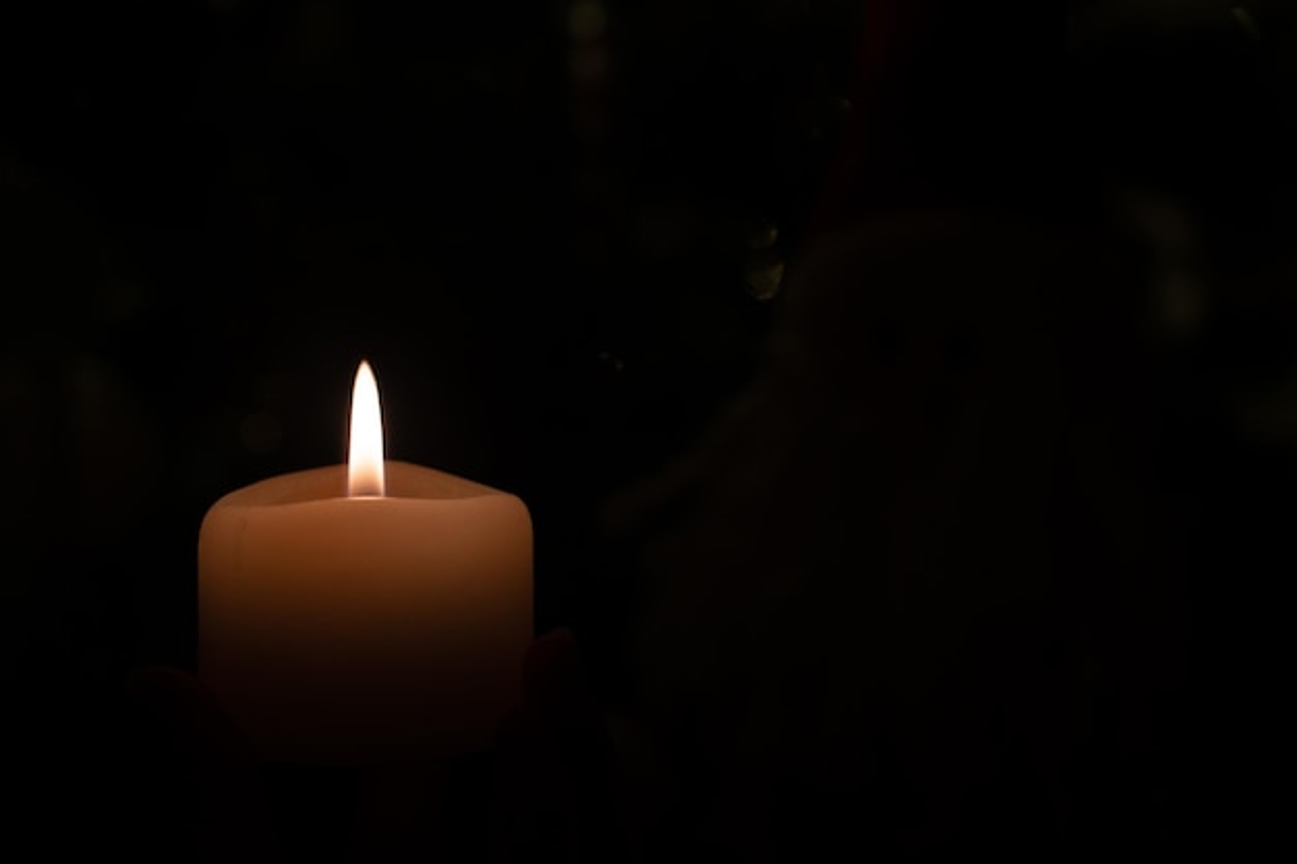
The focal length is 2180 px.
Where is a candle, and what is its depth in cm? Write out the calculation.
Location: (365, 608)
Edge pixels: (199, 624), (531, 587)
Size in the image = sqrt((531 - 199)**2 + (624 - 587)**2) = 334 px
Real size ~ 7.0 cm
Depth = focal length * real size / size in the image = 2180 * 7.0 / 334 = 45.7 cm
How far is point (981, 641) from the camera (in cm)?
55.2
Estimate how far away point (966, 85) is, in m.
0.560
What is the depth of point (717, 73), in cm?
66.7
